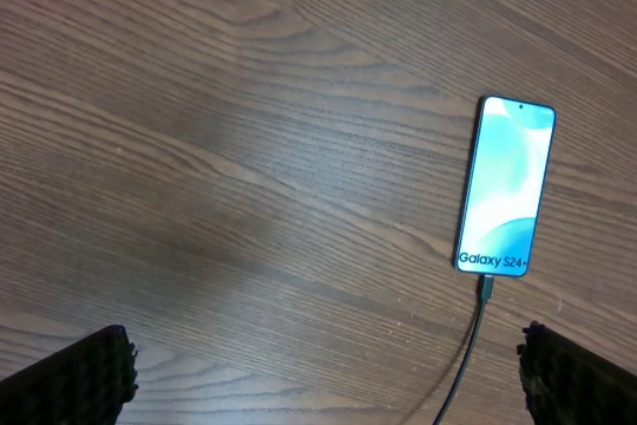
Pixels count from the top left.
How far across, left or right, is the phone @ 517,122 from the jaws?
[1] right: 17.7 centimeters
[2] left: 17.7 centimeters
[1] right: 17.7 centimeters

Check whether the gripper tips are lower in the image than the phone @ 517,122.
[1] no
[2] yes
[2] yes

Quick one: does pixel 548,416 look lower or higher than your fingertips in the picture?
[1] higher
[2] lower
[2] lower

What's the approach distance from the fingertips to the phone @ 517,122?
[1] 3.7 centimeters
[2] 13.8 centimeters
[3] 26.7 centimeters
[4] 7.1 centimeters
[3] 26.7 centimeters

